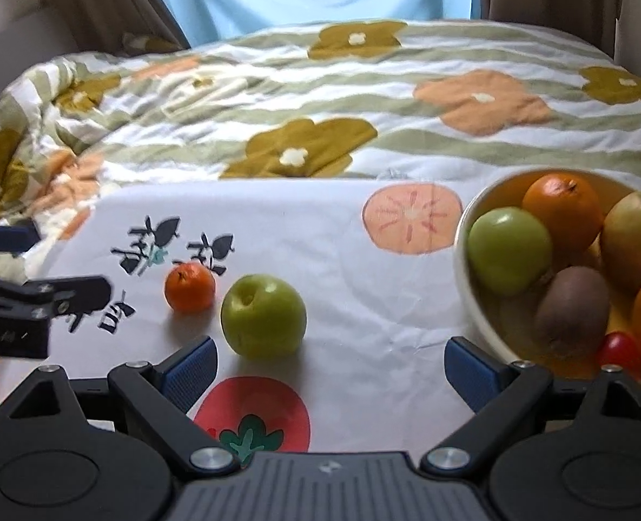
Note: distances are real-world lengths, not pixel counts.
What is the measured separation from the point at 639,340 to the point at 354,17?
151.7cm

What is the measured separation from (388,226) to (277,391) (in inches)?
5.98

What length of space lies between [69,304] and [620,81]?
1.11 meters

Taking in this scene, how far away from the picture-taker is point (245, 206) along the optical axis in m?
0.35

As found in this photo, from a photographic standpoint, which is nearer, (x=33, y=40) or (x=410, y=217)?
(x=410, y=217)

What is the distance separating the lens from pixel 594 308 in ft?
0.62

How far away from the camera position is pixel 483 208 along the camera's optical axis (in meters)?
0.27

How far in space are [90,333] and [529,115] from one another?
80.1cm

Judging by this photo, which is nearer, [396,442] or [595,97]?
[396,442]

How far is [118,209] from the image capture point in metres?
0.39

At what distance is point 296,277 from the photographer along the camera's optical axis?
0.29 m

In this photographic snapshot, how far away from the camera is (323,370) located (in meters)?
0.24

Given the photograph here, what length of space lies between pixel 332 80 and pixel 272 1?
764 millimetres

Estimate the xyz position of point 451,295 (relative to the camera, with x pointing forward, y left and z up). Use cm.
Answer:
(26.0, -8.8, -2.4)

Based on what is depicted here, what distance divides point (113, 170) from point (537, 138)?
0.90m

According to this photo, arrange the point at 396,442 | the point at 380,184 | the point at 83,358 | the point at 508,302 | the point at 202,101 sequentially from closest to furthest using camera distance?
the point at 396,442, the point at 508,302, the point at 83,358, the point at 380,184, the point at 202,101

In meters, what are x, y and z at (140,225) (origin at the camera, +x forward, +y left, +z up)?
(0.365, 0.175, 0.033)

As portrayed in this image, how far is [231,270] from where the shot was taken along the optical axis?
1.013ft

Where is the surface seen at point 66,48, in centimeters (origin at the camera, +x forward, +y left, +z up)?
(125.4, 106.1, 86.4)

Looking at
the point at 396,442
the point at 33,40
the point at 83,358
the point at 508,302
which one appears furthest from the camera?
the point at 33,40

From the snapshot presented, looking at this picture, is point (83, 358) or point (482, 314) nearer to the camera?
point (482, 314)

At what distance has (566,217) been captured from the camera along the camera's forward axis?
0.749ft

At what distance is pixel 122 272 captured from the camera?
32.7 cm
